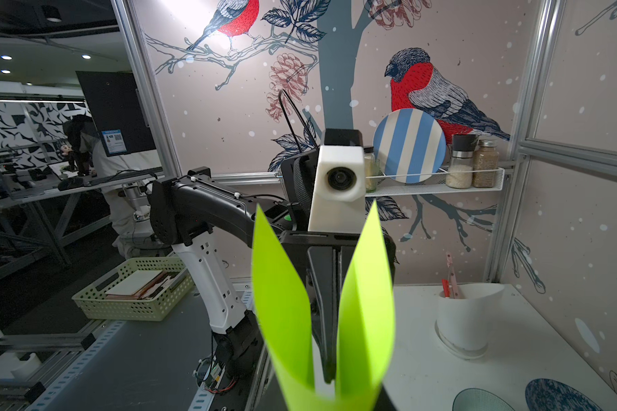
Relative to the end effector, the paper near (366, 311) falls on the right.
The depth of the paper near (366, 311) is 2.9 inches.
